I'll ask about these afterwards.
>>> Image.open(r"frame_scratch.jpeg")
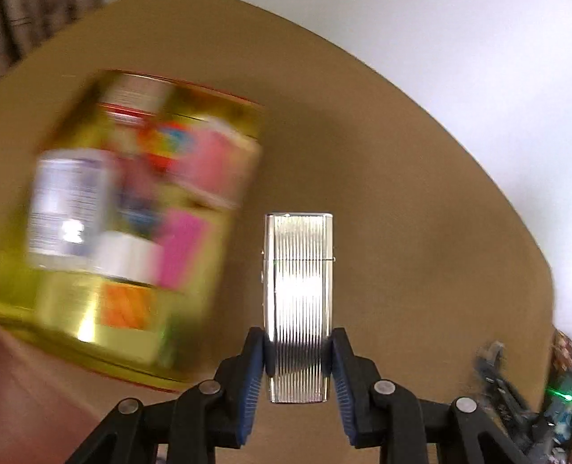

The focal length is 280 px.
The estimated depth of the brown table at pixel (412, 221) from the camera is 31 cm.
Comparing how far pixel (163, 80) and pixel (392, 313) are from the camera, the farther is pixel (392, 313).
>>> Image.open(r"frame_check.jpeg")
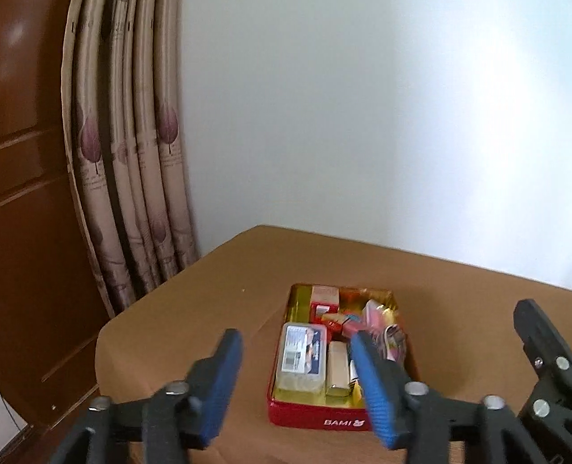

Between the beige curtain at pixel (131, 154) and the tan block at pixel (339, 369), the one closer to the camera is the tan block.
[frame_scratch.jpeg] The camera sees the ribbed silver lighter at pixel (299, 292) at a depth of 10 cm.
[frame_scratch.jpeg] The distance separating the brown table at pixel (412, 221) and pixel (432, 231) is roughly 4 cm.
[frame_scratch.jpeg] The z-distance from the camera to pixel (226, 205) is 22 cm.
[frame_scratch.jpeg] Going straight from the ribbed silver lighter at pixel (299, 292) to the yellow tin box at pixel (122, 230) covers 15 cm.
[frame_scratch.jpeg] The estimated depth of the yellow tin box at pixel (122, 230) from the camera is 18 cm.
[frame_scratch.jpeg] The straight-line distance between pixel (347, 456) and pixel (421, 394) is 11 cm.
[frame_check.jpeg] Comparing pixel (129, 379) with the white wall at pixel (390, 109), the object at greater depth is the white wall at pixel (390, 109).
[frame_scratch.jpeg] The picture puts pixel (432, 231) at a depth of 32 cm.
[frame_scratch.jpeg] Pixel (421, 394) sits 24 cm from the camera.
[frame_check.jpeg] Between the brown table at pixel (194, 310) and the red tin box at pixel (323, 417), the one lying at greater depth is the brown table.
